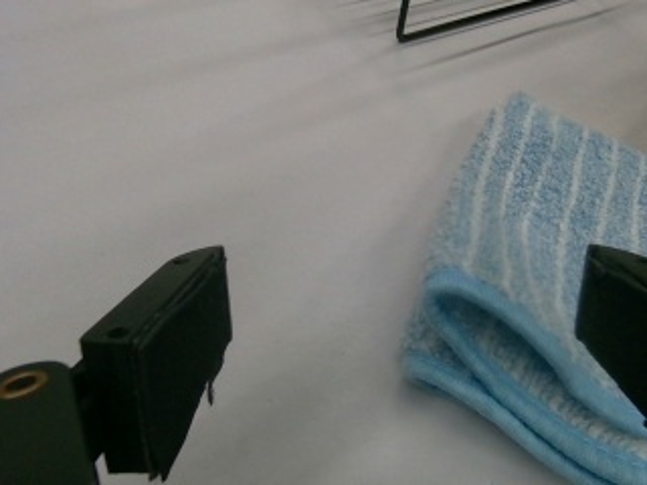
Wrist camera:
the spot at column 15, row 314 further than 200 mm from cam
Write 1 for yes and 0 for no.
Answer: 0
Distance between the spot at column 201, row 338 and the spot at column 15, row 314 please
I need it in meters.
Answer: Roughly 0.108 m.
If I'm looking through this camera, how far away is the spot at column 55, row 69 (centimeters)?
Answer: The spot at column 55, row 69 sits about 22.8 cm away.
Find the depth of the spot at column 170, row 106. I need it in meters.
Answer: The camera is 0.218 m from the spot at column 170, row 106.
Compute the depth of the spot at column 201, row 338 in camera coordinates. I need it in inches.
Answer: Somewhere near 3.2 in.
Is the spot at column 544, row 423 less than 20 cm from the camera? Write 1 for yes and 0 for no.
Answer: 1
